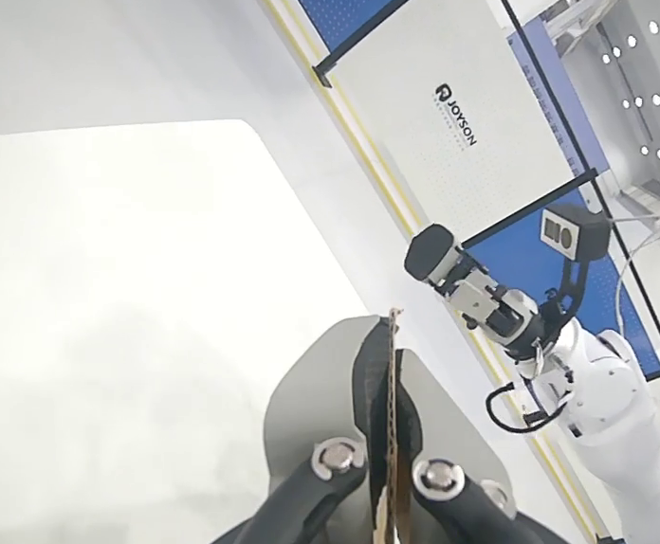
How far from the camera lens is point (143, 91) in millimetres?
1636

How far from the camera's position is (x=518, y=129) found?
9.080ft

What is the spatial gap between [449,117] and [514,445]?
2.200 meters

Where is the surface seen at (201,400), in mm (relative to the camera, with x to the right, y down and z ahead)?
(-114, 113, 406)

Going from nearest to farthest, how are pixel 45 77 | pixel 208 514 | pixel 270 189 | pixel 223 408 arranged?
pixel 208 514 → pixel 223 408 → pixel 270 189 → pixel 45 77

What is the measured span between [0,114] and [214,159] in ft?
2.789

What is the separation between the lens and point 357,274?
2240 mm

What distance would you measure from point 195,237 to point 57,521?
0.303 metres

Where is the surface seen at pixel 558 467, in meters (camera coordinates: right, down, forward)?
(1.872, 1.588, 3.328)

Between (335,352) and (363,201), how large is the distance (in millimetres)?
2702

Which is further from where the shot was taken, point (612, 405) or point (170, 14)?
point (170, 14)

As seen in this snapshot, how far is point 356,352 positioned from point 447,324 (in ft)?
9.666

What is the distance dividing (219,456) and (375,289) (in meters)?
1.954

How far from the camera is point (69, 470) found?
11.53 inches

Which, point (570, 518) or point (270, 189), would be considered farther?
point (570, 518)

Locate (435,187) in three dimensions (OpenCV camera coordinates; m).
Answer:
(0.704, -0.564, 3.098)

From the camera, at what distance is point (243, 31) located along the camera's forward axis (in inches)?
99.98

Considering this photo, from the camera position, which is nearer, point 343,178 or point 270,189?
point 270,189

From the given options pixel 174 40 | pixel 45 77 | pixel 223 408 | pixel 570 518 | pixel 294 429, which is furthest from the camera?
pixel 570 518

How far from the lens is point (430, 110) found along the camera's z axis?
2.961m

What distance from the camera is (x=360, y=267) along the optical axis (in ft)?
7.513

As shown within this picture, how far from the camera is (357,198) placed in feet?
8.915

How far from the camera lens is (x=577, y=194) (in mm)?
2773
